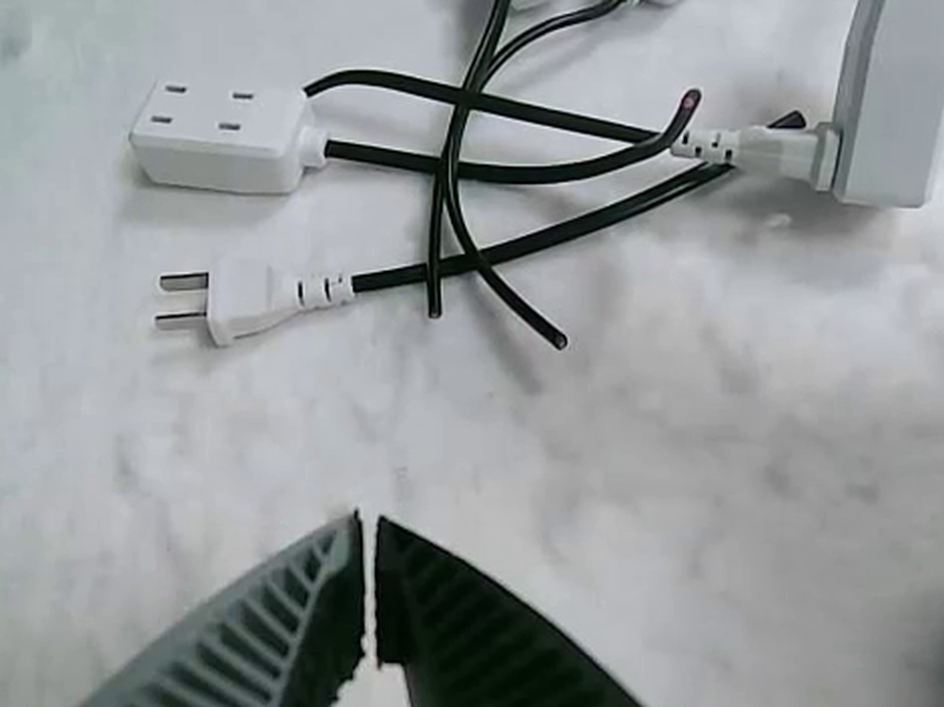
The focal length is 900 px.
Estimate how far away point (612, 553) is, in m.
0.194
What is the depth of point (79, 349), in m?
0.252
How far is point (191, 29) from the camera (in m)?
0.312
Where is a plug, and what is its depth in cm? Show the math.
Location: (201, 135)
Edge pixels: (133, 128), (325, 147)
Size in pixels = sqrt((325 - 133)^2 + (147 - 128)^2) = 193 px
Physical size ≈ 5.5 cm
Distance from the camera = focal length * physical size / size in pixels = 900 * 5.5 / 193 = 25.6 cm
